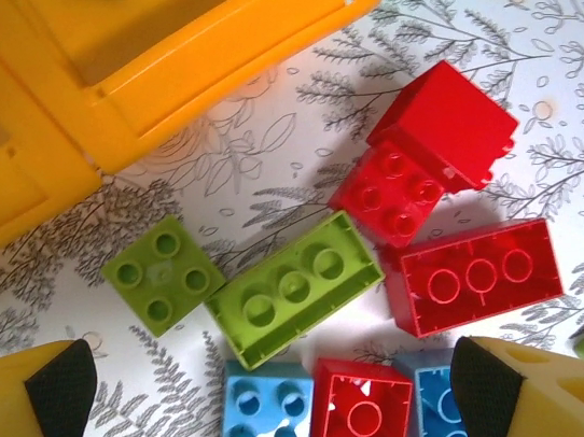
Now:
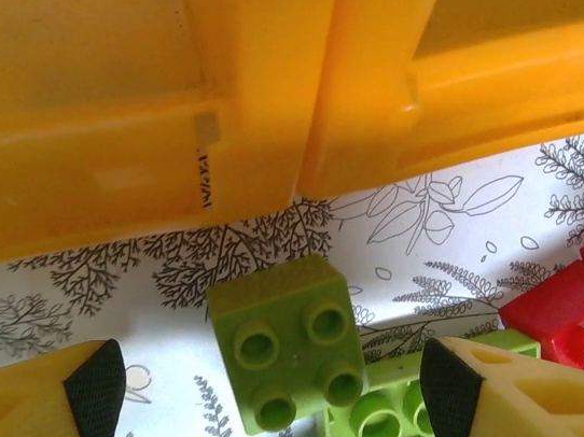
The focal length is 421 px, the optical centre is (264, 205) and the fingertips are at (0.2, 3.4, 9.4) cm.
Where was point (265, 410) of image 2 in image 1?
[154, 311]
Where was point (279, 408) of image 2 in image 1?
[163, 308]
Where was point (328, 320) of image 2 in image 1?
[169, 243]
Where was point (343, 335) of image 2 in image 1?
[178, 248]
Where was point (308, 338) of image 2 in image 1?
[156, 256]
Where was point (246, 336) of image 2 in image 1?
[118, 267]
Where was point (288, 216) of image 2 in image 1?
[145, 200]
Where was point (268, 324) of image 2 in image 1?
[131, 257]
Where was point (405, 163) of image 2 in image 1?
[142, 133]
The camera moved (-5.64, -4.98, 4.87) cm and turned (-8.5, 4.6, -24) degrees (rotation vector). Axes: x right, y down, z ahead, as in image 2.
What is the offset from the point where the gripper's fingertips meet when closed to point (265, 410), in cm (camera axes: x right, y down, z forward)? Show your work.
Match in image 1: (154, 311)
Lens distortion: small
Corrected for the turn = (154, 311) rotated by (8.5, -4.6, 24) degrees = (99, 189)
Shift in y = 189 − 410 = -221 px
Pixels from centre = 189 − 205 = -16 px
Depth = (focal length × move down − pixels from centre × move ahead) / shift = (421 × (-4.98) − (-16) × 4.87) / (-221) = (-2096.58 − (-77.92)) / (-221) = -2018.66 / (-221) = 9.1 cm
Right of the camera = (x − centre x) × depth / focal length = (265 − 264) × 9.1 / 421 = 0.0 cm
Down from the camera = (y − centre y) × depth / focal length = (410 − 205) × 9.1 / 421 = 4.4 cm
Offset = (right, down, depth) − fingertips = (0.0, 4.4, 9.1) − (0.2, 3.4, 9.4) = (-0.2, 1.0, -0.3) cm
Between the fingers? yes
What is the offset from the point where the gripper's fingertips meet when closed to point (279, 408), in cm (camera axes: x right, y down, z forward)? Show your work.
Match in image 1: (163, 308)
Lens distortion: small
Corrected for the turn = (163, 308) rotated by (8.5, -4.6, 24) degrees = (109, 190)
Shift in y = 190 − 408 = -218 px
Pixels from centre = 190 − 205 = -15 px
Depth = (focal length × move down − pixels from centre × move ahead) / shift = (421 × (-4.98) − (-15) × 4.87) / (-218) = (-2096.58 − (-73.05)) / (-218) = -2023.53 / (-218) = 9.3 cm
Right of the camera = (x − centre x) × depth / focal length = (279 − 264) × 9.3 / 421 = 0.3 cm
Down from the camera = (y − centre y) × depth / focal length = (408 − 205) × 9.3 / 421 = 4.5 cm
Offset = (right, down, depth) − fingertips = (0.3, 4.5, 9.3) − (0.2, 3.4, 9.4) = (0.1, 1.1, -0.1) cm
Between the fingers? yes
